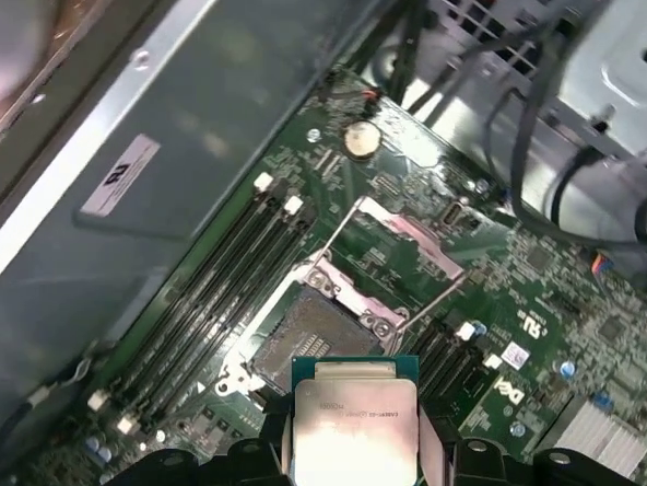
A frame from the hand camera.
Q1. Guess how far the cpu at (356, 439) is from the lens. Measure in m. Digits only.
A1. 0.141

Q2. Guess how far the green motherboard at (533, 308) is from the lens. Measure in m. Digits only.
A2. 0.248

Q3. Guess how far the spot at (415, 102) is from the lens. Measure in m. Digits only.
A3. 0.267

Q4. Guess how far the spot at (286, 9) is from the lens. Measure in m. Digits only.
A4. 0.163

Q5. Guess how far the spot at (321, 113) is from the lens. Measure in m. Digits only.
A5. 0.254

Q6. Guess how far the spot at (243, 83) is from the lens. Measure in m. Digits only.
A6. 0.175

